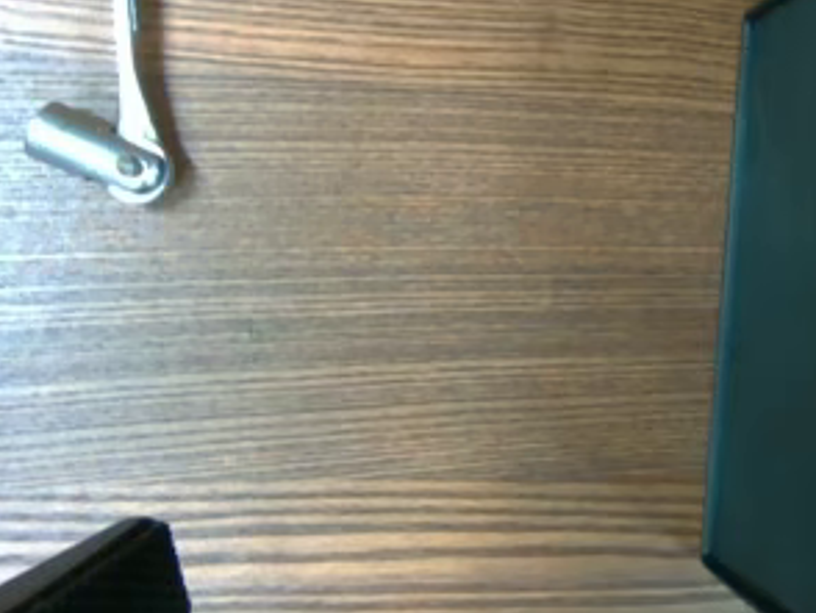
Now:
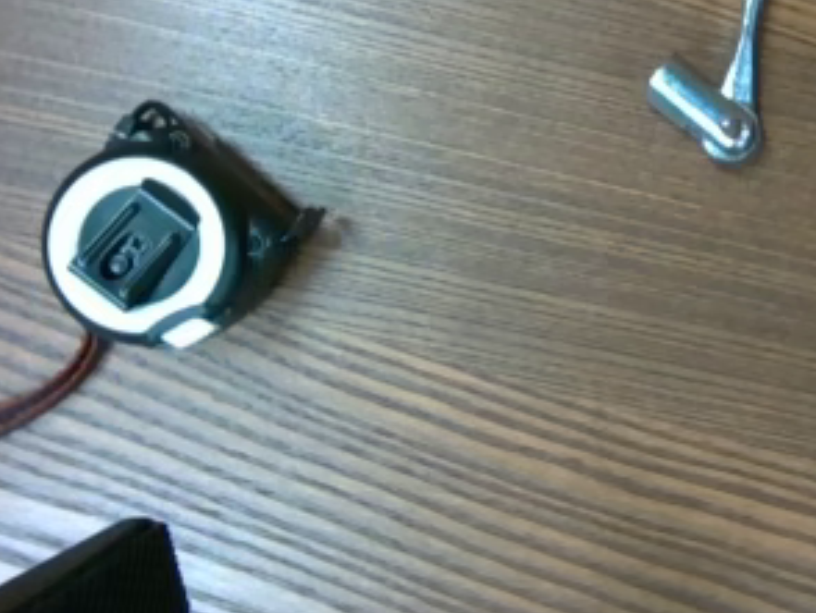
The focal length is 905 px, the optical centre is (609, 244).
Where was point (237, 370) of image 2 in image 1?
out of view
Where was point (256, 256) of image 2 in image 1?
out of view
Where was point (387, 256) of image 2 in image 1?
out of view
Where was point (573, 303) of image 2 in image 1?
[21, 389]
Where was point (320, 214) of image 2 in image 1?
out of view
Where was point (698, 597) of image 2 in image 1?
out of view
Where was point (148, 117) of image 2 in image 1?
out of view
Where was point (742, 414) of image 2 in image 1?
[243, 453]
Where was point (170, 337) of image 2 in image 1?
out of view
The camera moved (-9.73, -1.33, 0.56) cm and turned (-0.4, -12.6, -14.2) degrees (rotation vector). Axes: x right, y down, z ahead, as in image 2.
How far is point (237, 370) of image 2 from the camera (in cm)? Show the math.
Same point in image 1: out of view, so can't triangulate
Depth ≈ 26.4 cm
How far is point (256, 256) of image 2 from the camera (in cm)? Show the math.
Same point in image 1: out of view, so can't triangulate
Depth ≈ 23.7 cm
